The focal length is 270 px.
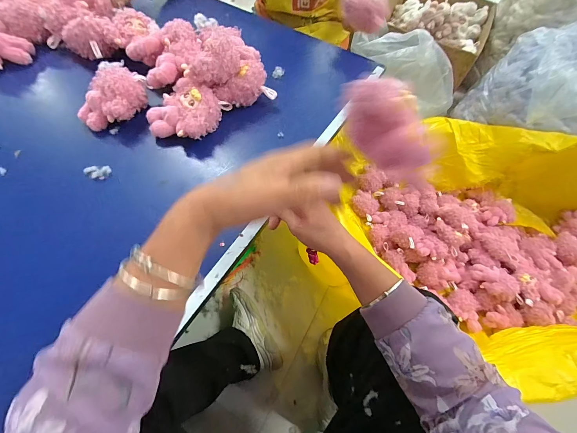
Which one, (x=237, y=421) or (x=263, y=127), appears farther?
(x=237, y=421)

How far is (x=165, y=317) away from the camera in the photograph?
228 mm

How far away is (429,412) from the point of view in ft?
1.033

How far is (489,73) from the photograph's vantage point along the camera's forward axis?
3.595ft

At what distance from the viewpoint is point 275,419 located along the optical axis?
74.4cm

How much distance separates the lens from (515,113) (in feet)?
3.326

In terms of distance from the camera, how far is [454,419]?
0.296 metres

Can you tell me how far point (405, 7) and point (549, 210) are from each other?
45.00 inches

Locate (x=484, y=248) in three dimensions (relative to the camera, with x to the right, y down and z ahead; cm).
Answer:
(67.2, 11.1, 91.9)

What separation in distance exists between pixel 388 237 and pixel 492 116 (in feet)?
2.110

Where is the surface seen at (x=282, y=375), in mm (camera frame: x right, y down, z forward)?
(-19, 467, 789)

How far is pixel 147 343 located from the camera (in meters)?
0.219

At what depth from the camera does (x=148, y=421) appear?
48.9 cm

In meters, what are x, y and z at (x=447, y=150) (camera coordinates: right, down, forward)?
(0.593, -0.247, 1.004)

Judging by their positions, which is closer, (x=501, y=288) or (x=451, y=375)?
(x=451, y=375)

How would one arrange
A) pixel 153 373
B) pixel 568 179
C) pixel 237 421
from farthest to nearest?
pixel 568 179
pixel 237 421
pixel 153 373

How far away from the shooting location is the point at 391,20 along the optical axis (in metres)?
1.373

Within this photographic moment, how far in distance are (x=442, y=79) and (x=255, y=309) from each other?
1133mm

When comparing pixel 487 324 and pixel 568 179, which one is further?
pixel 568 179

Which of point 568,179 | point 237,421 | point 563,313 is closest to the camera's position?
point 237,421

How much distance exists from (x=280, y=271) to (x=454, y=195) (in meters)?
0.745

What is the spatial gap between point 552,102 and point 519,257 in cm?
51.1

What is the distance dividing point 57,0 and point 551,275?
1524mm
